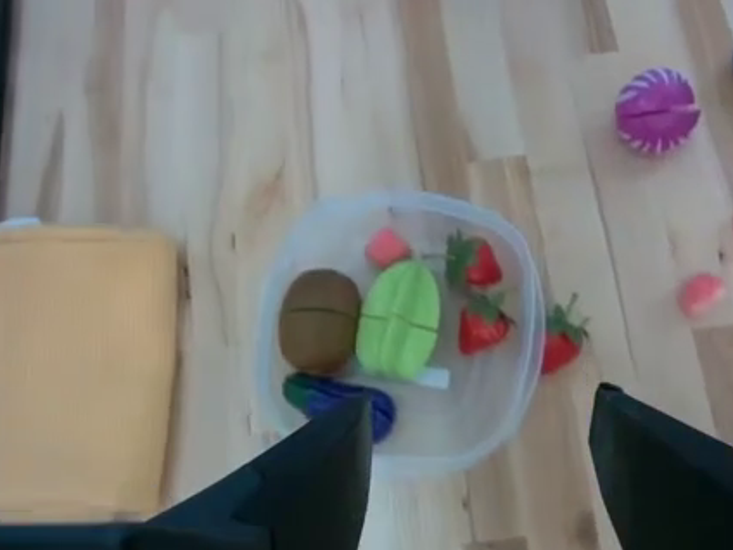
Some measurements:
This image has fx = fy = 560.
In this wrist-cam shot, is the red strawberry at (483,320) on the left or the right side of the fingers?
right

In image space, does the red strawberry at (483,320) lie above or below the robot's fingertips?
above

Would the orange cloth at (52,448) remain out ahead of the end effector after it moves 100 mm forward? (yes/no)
yes

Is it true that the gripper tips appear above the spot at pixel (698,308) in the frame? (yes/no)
no

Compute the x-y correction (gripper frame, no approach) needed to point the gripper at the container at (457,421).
9 mm right, then 132 mm down

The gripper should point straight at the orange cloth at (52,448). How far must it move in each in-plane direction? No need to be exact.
237 mm left, then 135 mm down

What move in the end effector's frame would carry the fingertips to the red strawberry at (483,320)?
25 mm right, then 66 mm down, then 230 mm forward

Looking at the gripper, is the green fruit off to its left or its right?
left

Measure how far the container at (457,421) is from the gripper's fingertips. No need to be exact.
about 258 mm

